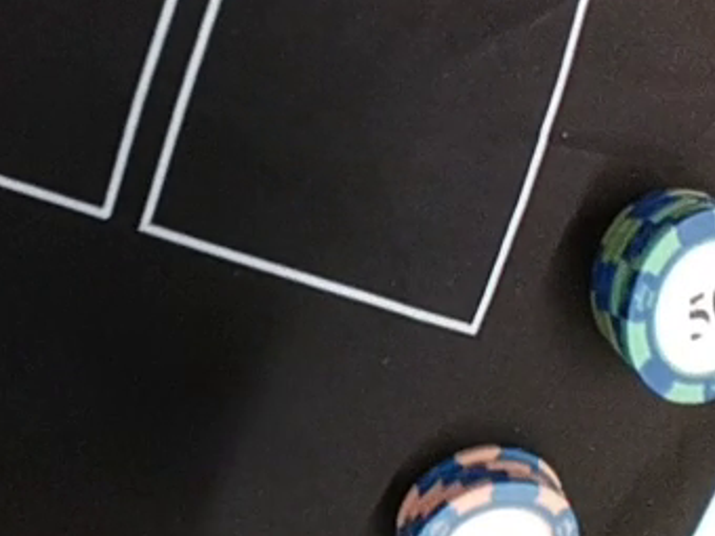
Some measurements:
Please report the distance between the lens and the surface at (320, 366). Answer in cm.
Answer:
14.4
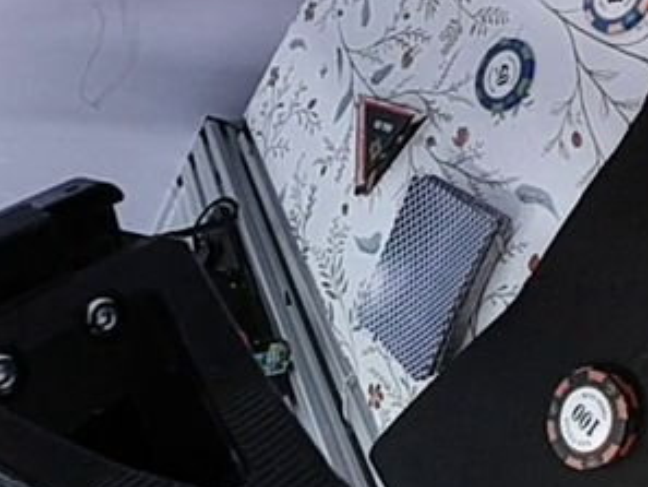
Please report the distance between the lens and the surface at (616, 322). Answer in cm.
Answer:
28.2
